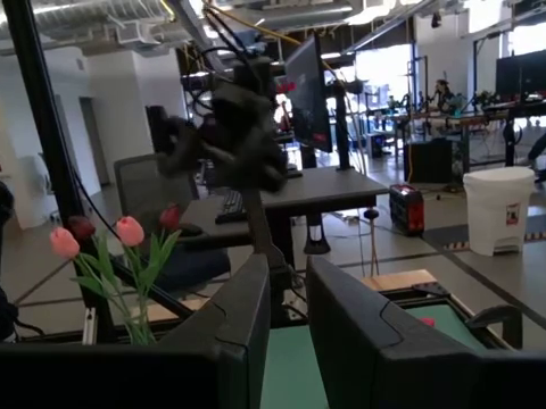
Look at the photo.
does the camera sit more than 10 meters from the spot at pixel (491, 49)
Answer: Nope.
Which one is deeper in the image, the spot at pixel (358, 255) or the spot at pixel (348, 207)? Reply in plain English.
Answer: Of the spot at pixel (348, 207) and the spot at pixel (358, 255), the one farther from the camera is the spot at pixel (358, 255).
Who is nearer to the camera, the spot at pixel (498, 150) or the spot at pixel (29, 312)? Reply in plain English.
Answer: Measured from the camera, the closer of the spot at pixel (498, 150) and the spot at pixel (29, 312) is the spot at pixel (29, 312).
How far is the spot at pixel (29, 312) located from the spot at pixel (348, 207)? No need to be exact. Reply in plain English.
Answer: Measured in 3D, the distance from the spot at pixel (29, 312) to the spot at pixel (348, 207) is 2.7 meters.
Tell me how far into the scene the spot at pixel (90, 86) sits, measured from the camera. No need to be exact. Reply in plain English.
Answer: The estimated depth of the spot at pixel (90, 86) from the camera is 5.3 meters.
